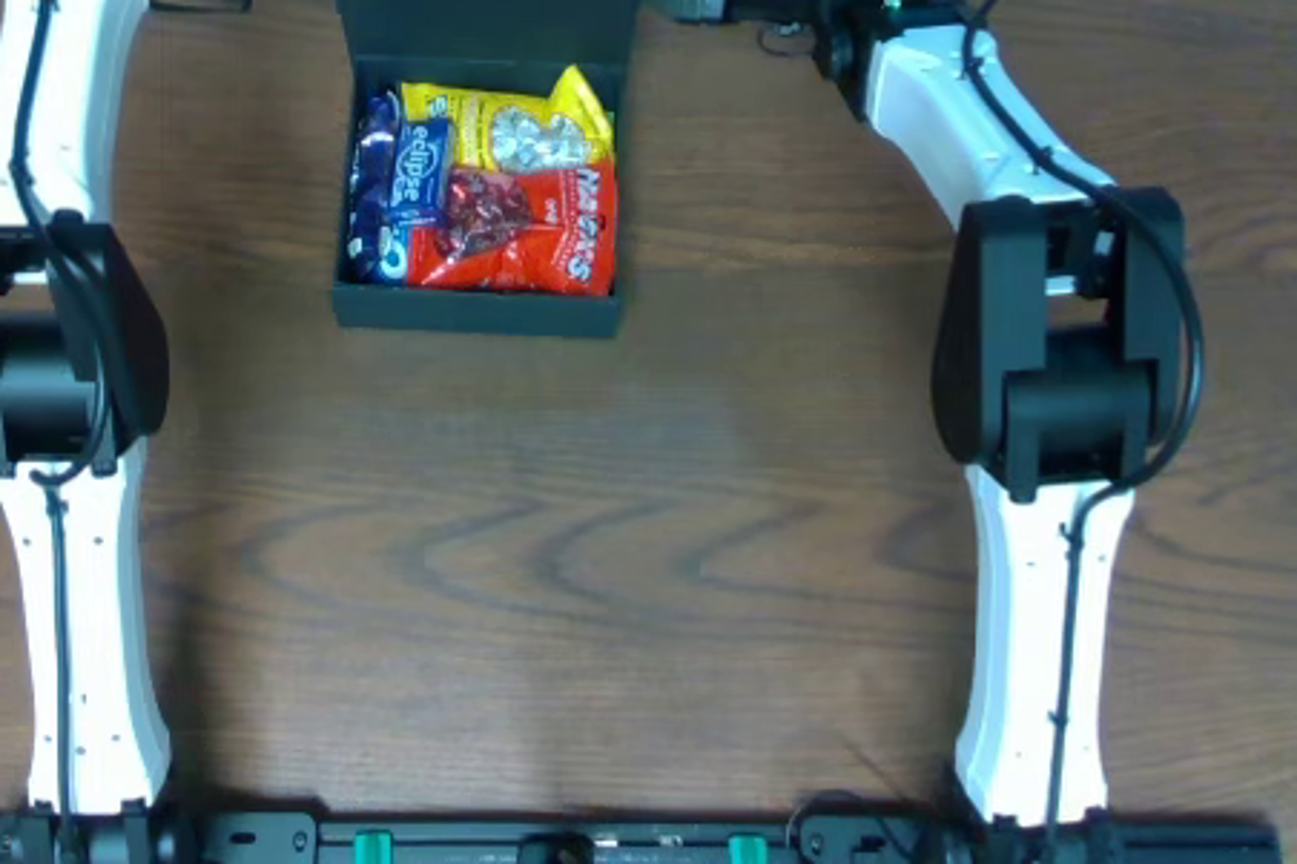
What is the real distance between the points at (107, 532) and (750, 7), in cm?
49.9
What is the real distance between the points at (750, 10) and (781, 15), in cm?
2.0
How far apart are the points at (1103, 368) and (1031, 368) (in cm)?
3.7
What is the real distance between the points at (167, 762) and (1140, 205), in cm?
57.0
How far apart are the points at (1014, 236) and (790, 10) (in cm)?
30.2
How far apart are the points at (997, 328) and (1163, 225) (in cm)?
8.5
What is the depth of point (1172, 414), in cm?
59.3
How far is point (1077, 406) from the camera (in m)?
0.590
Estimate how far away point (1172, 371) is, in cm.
58.8
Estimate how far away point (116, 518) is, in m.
0.649
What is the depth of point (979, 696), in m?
0.684
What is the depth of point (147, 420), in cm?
63.3
